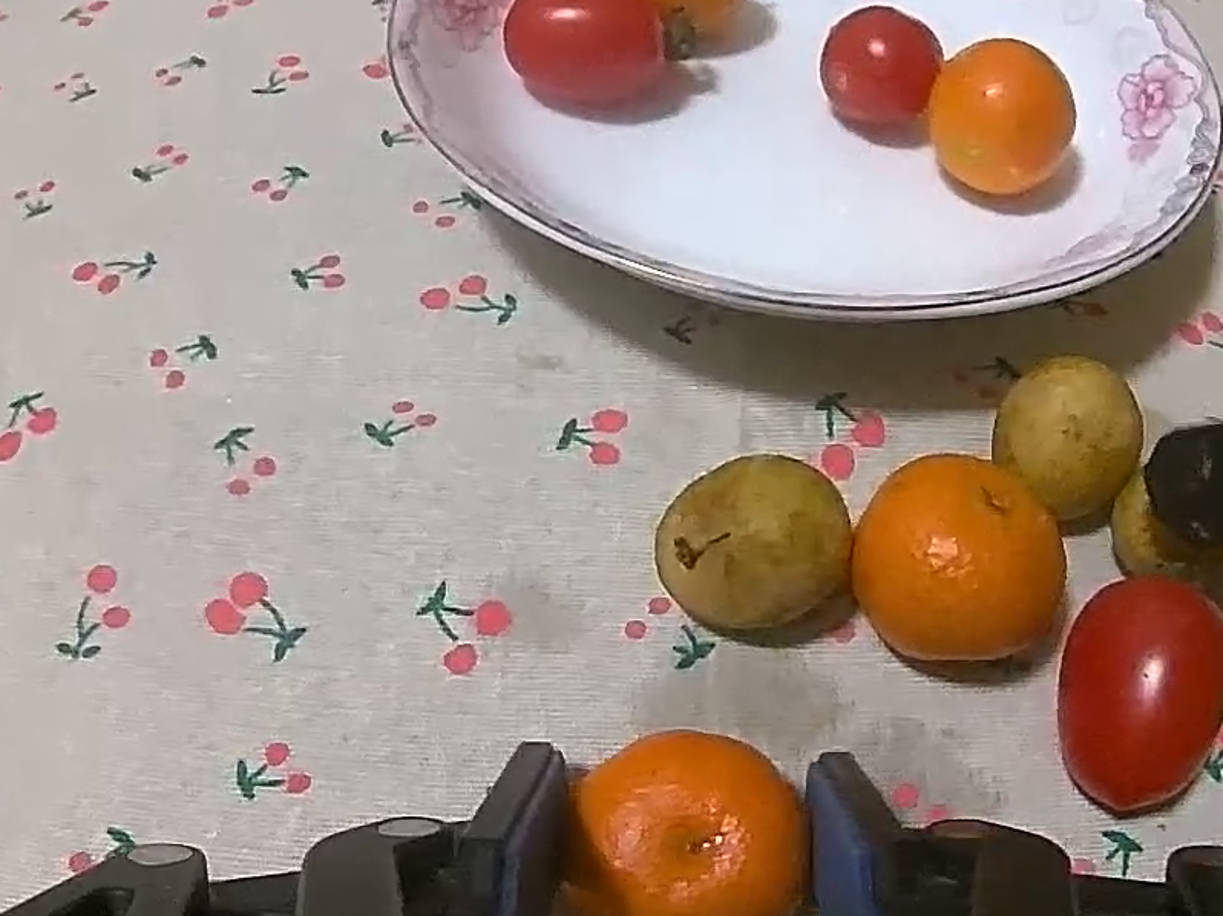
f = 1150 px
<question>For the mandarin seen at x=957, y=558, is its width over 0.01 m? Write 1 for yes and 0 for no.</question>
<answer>1</answer>
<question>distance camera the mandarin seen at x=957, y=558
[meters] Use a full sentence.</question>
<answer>Relative to the camera, the mandarin seen at x=957, y=558 sits at a depth of 0.170 m.</answer>
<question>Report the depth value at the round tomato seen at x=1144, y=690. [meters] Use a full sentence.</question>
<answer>Relative to the camera, the round tomato seen at x=1144, y=690 sits at a depth of 0.163 m.</answer>
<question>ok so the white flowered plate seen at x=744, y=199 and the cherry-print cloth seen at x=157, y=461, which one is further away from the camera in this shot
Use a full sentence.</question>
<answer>Comparing the white flowered plate seen at x=744, y=199 with the cherry-print cloth seen at x=157, y=461, the object at greater depth is the white flowered plate.</answer>
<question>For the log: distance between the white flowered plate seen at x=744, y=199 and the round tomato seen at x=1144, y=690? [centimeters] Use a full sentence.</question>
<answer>From the white flowered plate seen at x=744, y=199 to the round tomato seen at x=1144, y=690 it is 13.3 cm.</answer>
